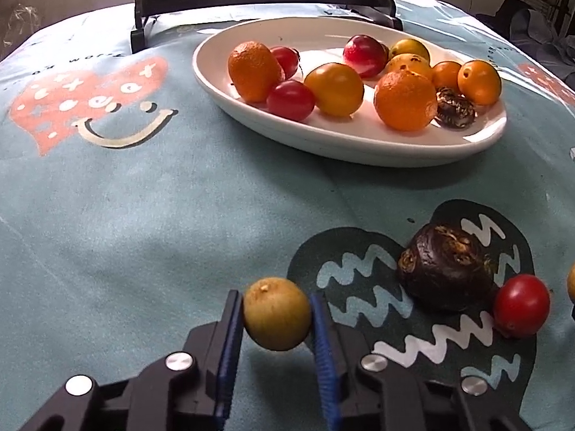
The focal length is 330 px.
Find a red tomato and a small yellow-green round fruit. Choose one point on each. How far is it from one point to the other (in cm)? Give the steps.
Red tomato: pixel (523, 300), depth ≈ 11.6 cm
Small yellow-green round fruit: pixel (276, 304), depth ≈ 10.8 cm
Gap in the image plane ≈ 11.2 cm
Depth gap = 11.6 - 10.8 = 0.8 cm
Distance = sqrt(gap in the image plane^2 + depth gap^2) = sqrt(11.2^2 + 0.8^2) = 11.2 cm
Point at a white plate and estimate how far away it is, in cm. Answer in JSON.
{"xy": [315, 43], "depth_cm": 32.3}
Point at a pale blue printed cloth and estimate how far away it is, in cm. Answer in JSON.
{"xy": [41, 248], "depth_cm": 14.6}
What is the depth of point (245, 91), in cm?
21.5
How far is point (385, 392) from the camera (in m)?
0.067
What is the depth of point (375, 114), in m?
0.231
